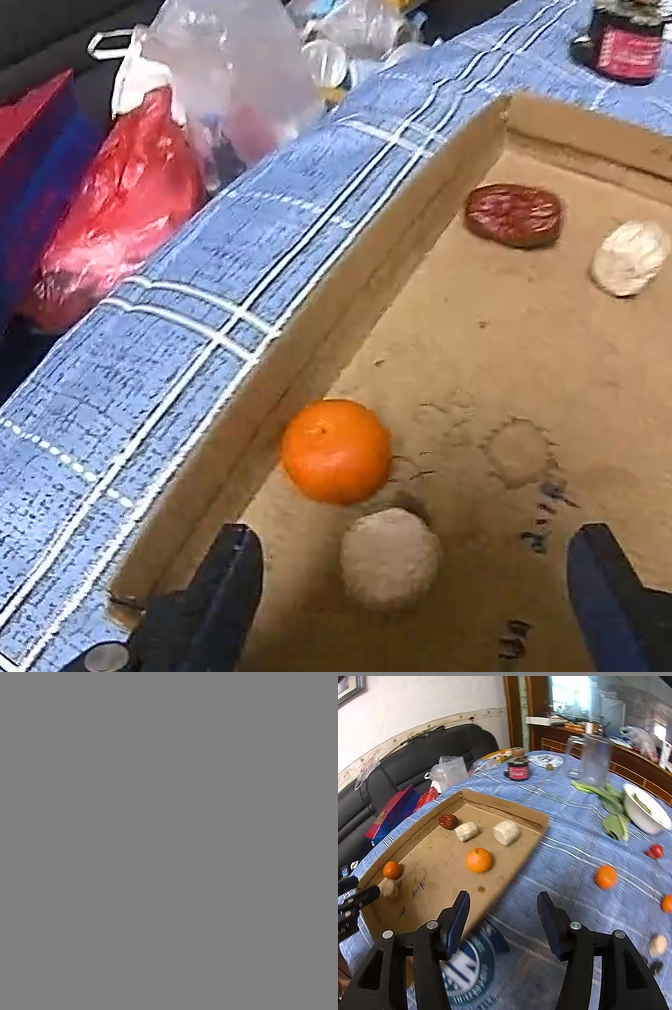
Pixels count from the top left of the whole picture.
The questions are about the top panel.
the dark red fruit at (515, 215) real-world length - 43 millimetres
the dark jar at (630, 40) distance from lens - 369 millimetres
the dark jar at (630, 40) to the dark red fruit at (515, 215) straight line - 228 millimetres
